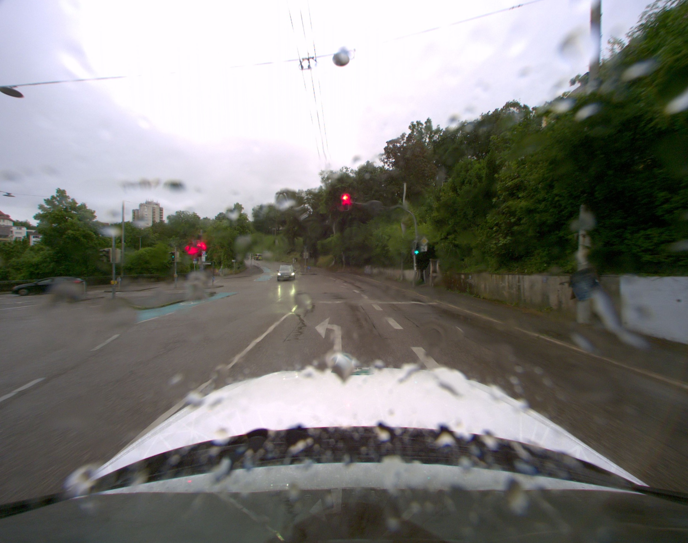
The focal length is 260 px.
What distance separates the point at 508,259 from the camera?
37.8 ft

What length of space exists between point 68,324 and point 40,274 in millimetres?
29326

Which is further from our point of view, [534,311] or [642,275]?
[534,311]

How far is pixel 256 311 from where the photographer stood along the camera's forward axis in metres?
9.50

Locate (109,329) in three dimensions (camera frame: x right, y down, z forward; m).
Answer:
(-6.81, 1.66, 7.33)

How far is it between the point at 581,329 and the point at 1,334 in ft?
53.6

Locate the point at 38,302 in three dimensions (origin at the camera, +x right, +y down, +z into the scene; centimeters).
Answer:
(-2035, 213, 1687)

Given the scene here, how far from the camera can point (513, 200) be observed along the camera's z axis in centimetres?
1062

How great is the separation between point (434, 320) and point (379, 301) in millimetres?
4355

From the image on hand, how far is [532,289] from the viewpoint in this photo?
9.54 metres

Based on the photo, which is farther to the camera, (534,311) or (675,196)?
(534,311)

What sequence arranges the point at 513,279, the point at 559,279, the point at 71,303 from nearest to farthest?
the point at 559,279 → the point at 513,279 → the point at 71,303

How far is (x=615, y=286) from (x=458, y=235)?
9.90 metres

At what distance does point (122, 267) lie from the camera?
29104mm

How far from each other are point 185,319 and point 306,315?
3.87 metres

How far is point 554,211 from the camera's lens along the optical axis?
8.52 m

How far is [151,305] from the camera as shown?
11.5 m

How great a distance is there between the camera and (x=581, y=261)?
7.20 m

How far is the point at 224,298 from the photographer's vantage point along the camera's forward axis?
14.2 metres

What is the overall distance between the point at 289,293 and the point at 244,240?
3383cm

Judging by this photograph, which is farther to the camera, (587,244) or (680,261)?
(587,244)

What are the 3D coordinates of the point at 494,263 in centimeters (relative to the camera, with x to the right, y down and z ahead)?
(683, -32, 1203)

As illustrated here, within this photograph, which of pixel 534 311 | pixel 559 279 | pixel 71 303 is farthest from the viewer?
pixel 71 303
